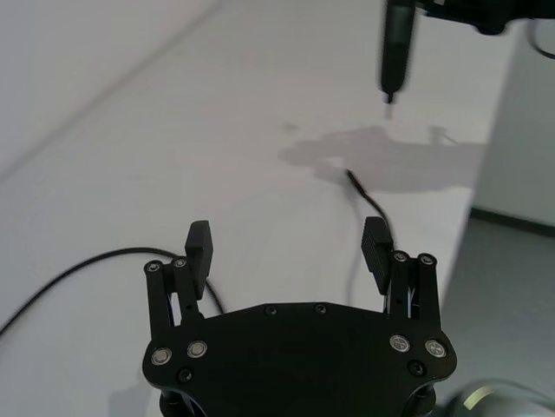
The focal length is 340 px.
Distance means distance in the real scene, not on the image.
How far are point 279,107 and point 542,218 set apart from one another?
3.765ft

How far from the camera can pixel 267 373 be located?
0.310ft

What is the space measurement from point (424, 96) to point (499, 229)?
3.356 ft

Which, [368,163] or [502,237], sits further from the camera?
[502,237]

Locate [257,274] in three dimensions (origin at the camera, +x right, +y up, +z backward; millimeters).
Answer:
(-18, -52, -292)

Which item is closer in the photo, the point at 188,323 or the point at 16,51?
the point at 188,323

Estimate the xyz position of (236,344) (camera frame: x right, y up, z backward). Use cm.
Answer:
(-1.3, -4.0, -10.3)

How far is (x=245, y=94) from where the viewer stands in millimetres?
452

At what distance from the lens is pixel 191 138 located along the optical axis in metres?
0.413

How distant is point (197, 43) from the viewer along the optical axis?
0.560 m

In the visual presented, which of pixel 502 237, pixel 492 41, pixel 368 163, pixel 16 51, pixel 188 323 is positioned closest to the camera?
pixel 188 323

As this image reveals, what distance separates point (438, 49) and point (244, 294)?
41.3cm

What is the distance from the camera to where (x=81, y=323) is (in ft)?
0.942

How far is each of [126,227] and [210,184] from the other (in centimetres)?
9.5

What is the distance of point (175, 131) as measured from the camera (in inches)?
16.76

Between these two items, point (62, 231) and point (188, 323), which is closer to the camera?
point (188, 323)

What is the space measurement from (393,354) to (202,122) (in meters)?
0.386

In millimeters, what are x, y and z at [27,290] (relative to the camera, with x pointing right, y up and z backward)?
(-233, -73, -315)

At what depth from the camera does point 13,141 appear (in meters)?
0.424

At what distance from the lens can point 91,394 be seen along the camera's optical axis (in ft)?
0.824

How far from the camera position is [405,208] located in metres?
0.310

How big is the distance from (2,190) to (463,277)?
1.196 meters

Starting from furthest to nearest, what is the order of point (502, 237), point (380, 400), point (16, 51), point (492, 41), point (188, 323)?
1. point (502, 237)
2. point (492, 41)
3. point (16, 51)
4. point (188, 323)
5. point (380, 400)
